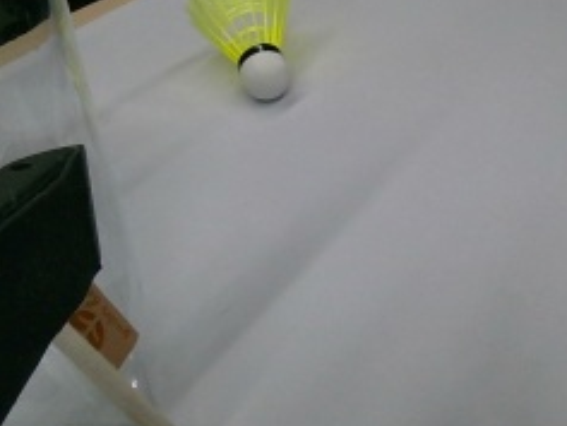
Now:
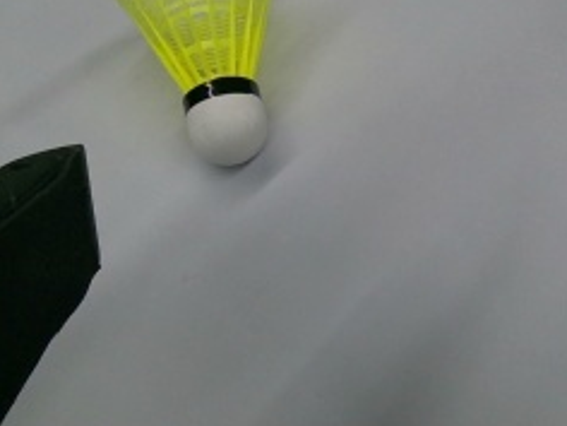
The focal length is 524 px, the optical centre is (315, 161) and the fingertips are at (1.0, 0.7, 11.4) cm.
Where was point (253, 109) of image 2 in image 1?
[280, 61]
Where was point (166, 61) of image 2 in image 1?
[227, 43]
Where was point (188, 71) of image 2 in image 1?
[240, 45]
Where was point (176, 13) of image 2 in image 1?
[233, 14]
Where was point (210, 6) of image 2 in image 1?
[252, 9]
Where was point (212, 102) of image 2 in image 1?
[254, 56]
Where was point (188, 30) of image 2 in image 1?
[240, 22]
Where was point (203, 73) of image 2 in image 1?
[249, 44]
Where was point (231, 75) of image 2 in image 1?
[266, 43]
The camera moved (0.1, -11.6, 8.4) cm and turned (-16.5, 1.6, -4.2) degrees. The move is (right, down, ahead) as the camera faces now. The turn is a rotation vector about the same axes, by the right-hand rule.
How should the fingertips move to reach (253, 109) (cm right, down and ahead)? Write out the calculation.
In image 1: (280, 61)
Lens distortion: small
Without the rotation = (280, 61) rotated by (16.5, -1.6, 4.2) degrees = (275, -113)
Shift in y = -113 - 109 = -222 px
Pixels from centre = -113 - 161 = -274 px
Depth = (focal length * move down - pixels from centre * move ahead) / shift = (524 * (-11.6) - (-274) * 8.4) / (-222) = (-6078.4 - (-2301.6)) / (-222) = -3776.8 / (-222) = 17.0 cm
Right of the camera = (x - centre x) * depth / focal length = (253 - 315) * 17.0 / 524 = -2.0 cm
Down from the camera = (y - centre y) * depth / focal length = (109 - 161) * 17.0 / 524 = -1.7 cm
From the fingertips = (right, down, depth) - fingertips = (-2.0, -1.7, 17.0) - (1.0, 0.7, 11.4) = (-3.0, -2.4, 5.6) cm
Is that point where the fingertips would close? no
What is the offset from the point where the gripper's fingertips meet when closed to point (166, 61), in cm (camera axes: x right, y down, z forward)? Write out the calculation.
In image 1: (227, 43)
Lens distortion: small
Without the rotation = (227, 43) rotated by (16.5, -1.6, 4.2) degrees = (216, -141)
Shift in y = -141 - 61 = -202 px
Pixels from centre = -141 - 161 = -302 px
Depth = (focal length * move down - pixels from centre * move ahead) / shift = (524 * (-11.6) - (-302) * 8.4) / (-202) = (-6078.4 - (-2536.8)) / (-202) = -3541.6 / (-202) = 17.5 cm
Right of the camera = (x - centre x) * depth / focal length = (166 - 315) * 17.5 / 524 = -5.0 cm
Down from the camera = (y - centre y) * depth / focal length = (61 - 161) * 17.5 / 524 = -3.3 cm
From the fingertips = (right, down, depth) - fingertips = (-5.0, -3.3, 17.5) - (1.0, 0.7, 11.4) = (-6.0, -4.0, 6.1) cm
Is that point where the fingertips would close? no
